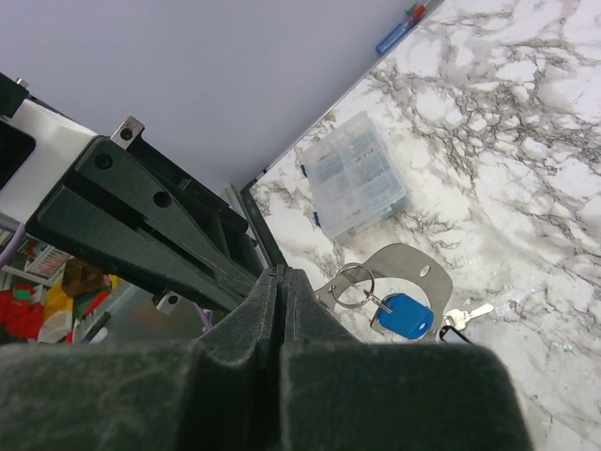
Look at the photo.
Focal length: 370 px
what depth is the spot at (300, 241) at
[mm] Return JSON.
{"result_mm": 631}

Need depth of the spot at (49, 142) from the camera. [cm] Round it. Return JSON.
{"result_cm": 18}

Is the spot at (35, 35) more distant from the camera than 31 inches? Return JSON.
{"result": false}

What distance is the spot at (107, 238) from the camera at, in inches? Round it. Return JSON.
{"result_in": 7}

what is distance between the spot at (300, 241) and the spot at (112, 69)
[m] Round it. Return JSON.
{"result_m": 0.44}

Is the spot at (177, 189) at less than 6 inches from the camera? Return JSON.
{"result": false}

